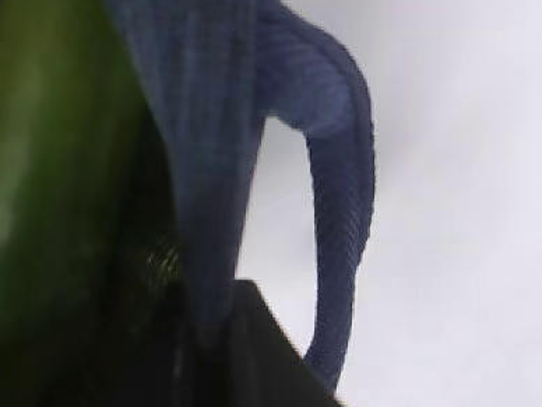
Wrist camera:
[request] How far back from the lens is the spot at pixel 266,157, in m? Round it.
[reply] 0.29
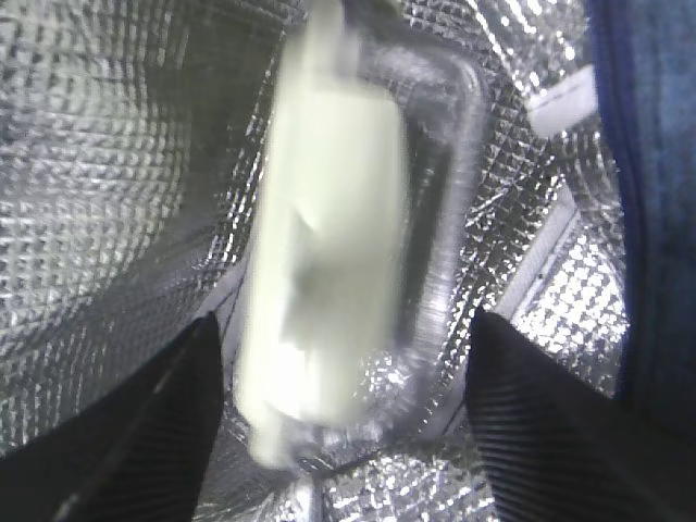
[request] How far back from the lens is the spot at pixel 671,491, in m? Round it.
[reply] 0.06
